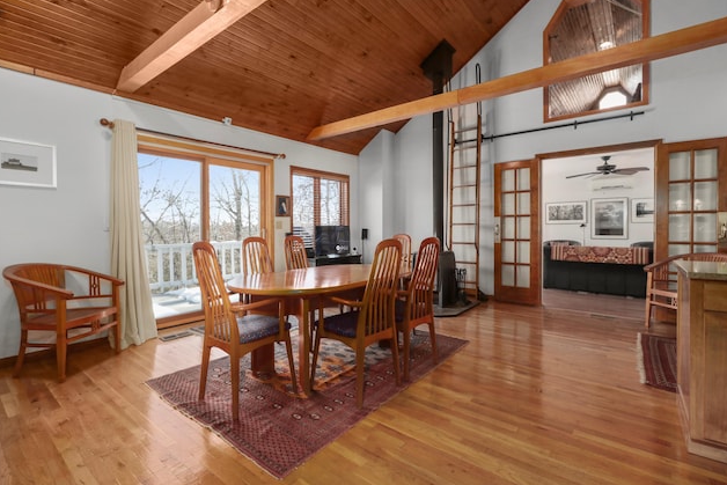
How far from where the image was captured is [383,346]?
324 cm

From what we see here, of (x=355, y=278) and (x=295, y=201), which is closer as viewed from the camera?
(x=355, y=278)

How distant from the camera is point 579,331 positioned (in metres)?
3.67

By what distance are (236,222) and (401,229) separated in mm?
2916

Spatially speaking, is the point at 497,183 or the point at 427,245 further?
the point at 497,183

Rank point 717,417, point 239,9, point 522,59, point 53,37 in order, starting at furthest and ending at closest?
point 522,59 > point 53,37 > point 239,9 > point 717,417

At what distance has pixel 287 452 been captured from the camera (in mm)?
1733

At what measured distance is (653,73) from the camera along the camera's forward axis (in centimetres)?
406

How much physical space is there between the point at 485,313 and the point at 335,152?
3534 millimetres

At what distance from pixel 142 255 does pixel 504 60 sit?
5.44 m

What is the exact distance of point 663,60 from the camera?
13.2 ft

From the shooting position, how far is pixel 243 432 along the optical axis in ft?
6.23

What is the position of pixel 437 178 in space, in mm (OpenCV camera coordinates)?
(1043, -905, 4864)

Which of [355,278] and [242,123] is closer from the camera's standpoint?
[355,278]

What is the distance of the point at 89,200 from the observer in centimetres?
328

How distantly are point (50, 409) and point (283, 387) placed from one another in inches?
56.5

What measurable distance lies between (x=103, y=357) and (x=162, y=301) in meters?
1.78

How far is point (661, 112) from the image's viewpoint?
13.2 ft

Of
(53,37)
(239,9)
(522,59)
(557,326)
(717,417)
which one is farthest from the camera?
(522,59)

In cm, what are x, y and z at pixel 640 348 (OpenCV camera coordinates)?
(253, 97, 313)

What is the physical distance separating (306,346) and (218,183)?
311cm

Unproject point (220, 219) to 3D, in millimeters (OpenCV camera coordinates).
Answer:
(-1951, -316, 4660)

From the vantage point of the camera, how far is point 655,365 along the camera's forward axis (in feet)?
9.04
